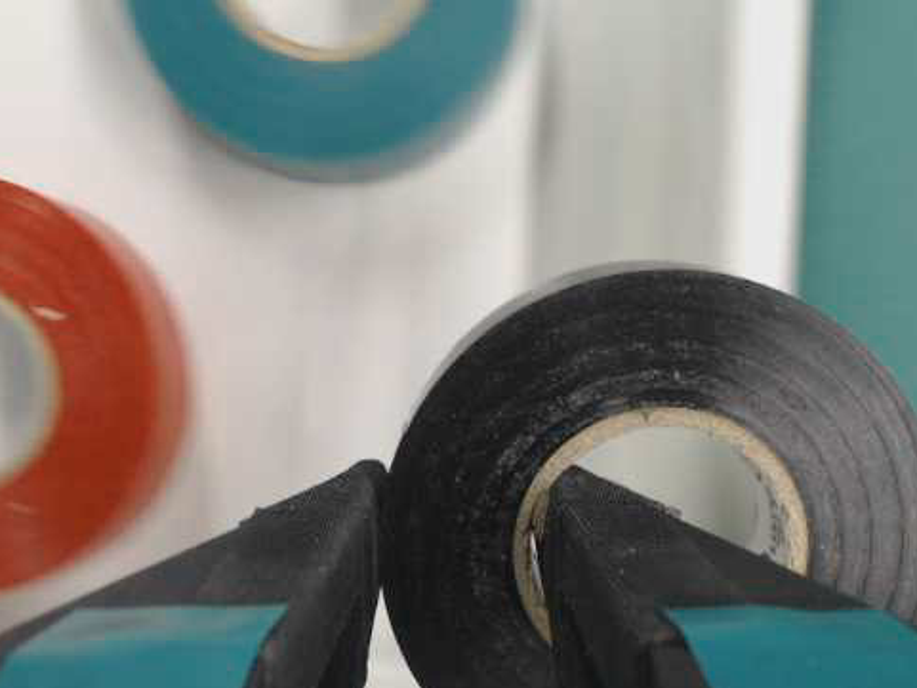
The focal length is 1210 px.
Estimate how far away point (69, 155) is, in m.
0.229
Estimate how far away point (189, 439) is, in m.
0.228
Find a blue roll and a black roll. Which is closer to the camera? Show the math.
Blue roll: pixel (311, 115), depth ~ 20.7 cm
Black roll: pixel (624, 338), depth ~ 13.5 cm
Compare the depths: 13.5 < 20.7
Closer: black roll
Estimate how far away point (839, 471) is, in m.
0.135
